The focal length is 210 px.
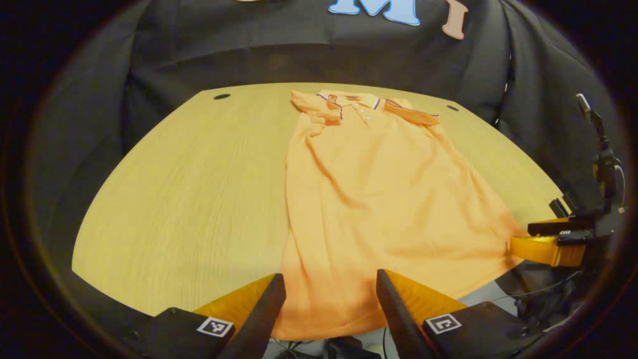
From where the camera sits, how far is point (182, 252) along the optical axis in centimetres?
16.6

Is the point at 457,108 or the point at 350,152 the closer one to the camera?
the point at 350,152

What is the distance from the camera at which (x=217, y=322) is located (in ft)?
0.21

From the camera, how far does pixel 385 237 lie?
0.651 feet

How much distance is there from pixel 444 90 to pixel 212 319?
44.50 inches

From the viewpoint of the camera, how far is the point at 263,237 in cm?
19.5

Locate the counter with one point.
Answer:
[190, 193]

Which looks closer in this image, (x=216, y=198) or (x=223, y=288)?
(x=223, y=288)

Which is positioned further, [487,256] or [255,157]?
[255,157]

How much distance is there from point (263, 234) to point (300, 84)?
2.281 feet

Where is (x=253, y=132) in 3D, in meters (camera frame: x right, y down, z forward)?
(-0.128, -0.104, 0.368)

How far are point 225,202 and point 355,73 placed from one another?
758mm

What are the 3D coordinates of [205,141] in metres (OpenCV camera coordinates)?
(-0.221, -0.085, 0.341)

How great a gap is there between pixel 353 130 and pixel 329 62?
1.664 ft

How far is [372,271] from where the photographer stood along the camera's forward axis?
0.17 meters

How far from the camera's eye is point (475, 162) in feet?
1.10

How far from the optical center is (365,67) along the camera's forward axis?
2.264ft

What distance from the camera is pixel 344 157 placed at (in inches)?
12.18
